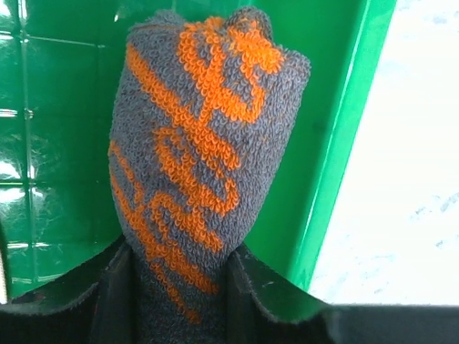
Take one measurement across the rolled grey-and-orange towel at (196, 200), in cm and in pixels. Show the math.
Actual span ≈ 4.6 cm
Opposite edges: (110, 177), (256, 217)
Apparent span = sqrt((256 - 110)^2 + (217 - 177)^2) = 151 px
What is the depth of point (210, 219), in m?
0.100
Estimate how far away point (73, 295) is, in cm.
7.7
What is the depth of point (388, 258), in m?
0.242
